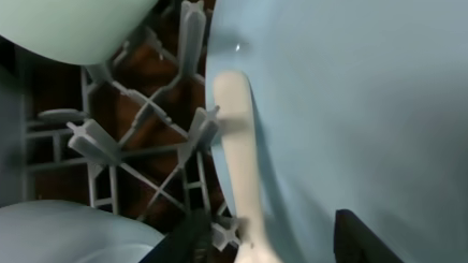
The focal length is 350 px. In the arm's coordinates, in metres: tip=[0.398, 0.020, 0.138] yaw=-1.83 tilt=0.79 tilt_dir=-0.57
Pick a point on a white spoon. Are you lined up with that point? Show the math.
White spoon: at (238, 173)
Spot straight below the gripper: (228, 219)
Offset right in the picture: about 0.005 m
Offset up in the picture: about 0.021 m
Picture right, in the arm's axes = (cos(yaw), sin(yaw)) = (cos(-1.83), sin(-1.83)) = (-0.256, -0.967)
Picture up, in the arm's axes = (-sin(yaw), cos(yaw)) = (0.967, -0.256)
Move = offset right * picture right + offset up * picture up = 0.005 * (-0.256, -0.967) + 0.021 * (0.967, -0.256) = (0.019, -0.010) m
Target = tip + move = (0.398, 0.020) + (0.019, -0.010) = (0.417, 0.010) m
Length of the move = sqrt(0.019^2 + (-0.010)^2) = 0.021 m
Lined up (within 0.02 m)? 0.021 >= 0.02, so no
